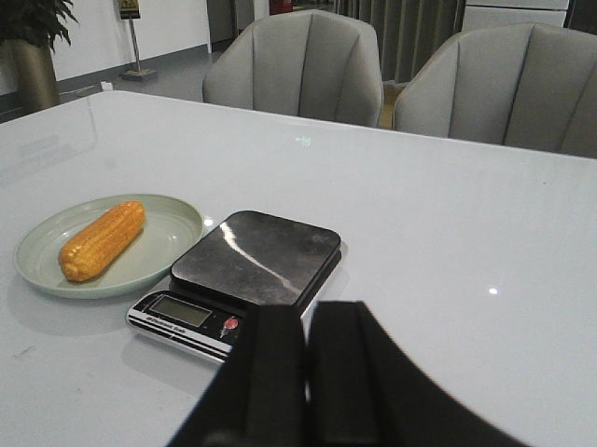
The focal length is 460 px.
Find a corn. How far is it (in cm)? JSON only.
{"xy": [98, 244], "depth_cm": 47.8}
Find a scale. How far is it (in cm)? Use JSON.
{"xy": [257, 260], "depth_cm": 45.6}
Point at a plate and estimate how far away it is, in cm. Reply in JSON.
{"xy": [173, 228], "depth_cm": 56.3}
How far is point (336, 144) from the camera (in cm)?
83.6
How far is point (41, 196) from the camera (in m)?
0.660
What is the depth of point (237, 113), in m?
0.998
